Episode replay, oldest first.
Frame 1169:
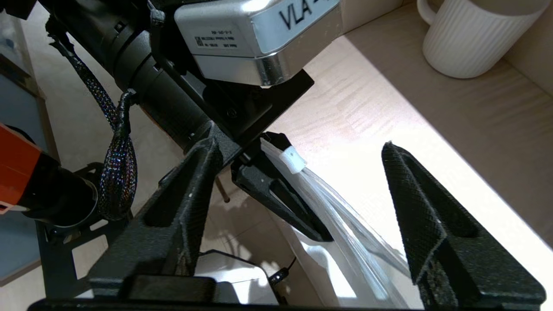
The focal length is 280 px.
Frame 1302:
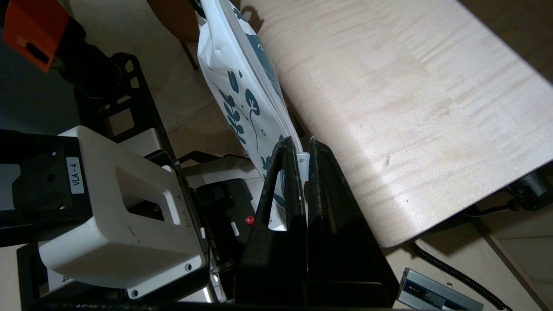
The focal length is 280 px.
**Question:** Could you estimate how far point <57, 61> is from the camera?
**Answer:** Approx. 47.5 cm

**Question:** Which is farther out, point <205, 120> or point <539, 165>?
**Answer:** Point <205, 120>

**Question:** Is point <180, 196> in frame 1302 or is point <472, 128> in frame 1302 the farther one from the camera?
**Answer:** Point <180, 196> in frame 1302

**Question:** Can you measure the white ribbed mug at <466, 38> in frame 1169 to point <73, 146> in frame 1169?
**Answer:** Approx. 159.1 cm

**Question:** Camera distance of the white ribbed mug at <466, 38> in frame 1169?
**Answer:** Approx. 30.7 cm

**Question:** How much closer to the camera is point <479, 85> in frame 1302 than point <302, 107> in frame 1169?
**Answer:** 8.0 cm

